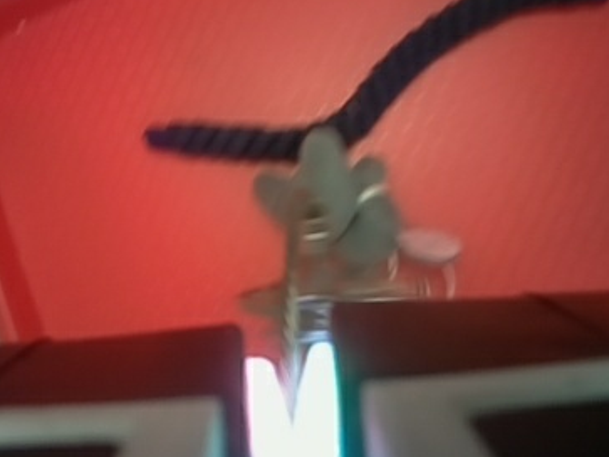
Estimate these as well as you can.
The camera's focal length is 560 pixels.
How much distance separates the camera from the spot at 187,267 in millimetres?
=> The camera is 280 mm from the spot at 187,267.
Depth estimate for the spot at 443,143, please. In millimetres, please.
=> 265 mm, roughly.
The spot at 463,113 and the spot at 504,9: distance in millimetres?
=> I get 52 mm.
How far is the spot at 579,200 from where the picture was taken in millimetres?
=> 261 mm.
